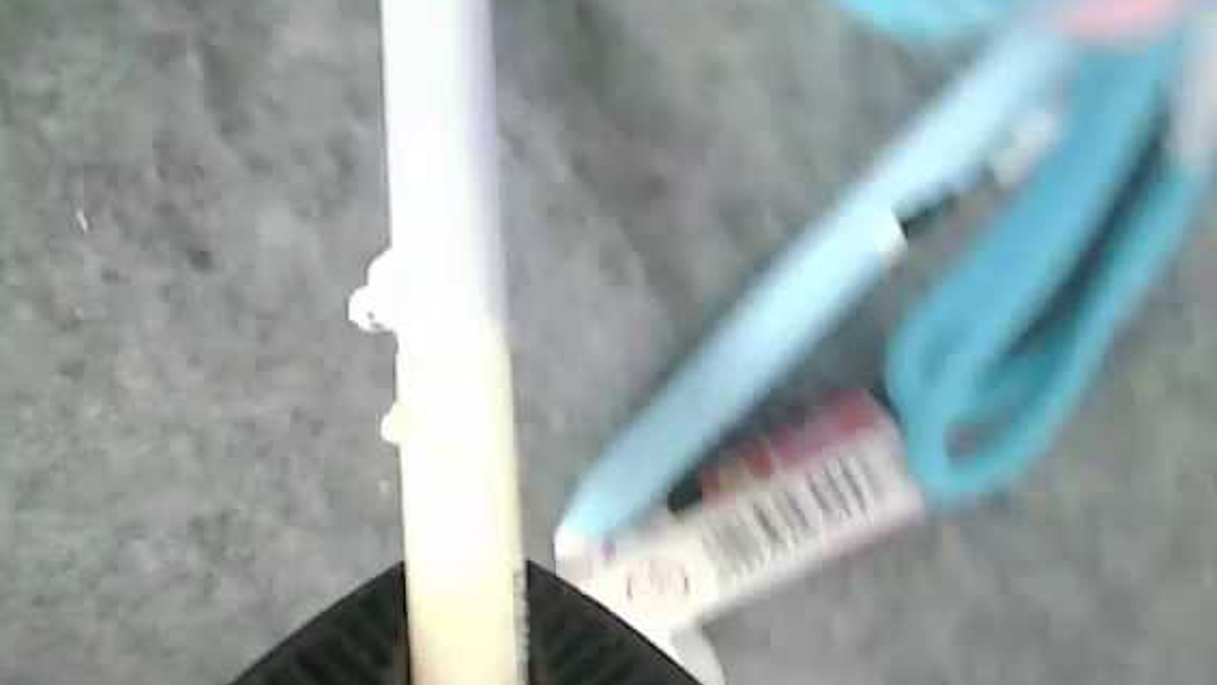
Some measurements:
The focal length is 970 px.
For the white tube near (460, 503) to get to the light blue pen near (784, 314), it must be dragged across the image to the right.
the on-screen vertical direction for getting the white tube near (460, 503) to the light blue pen near (784, 314) is up
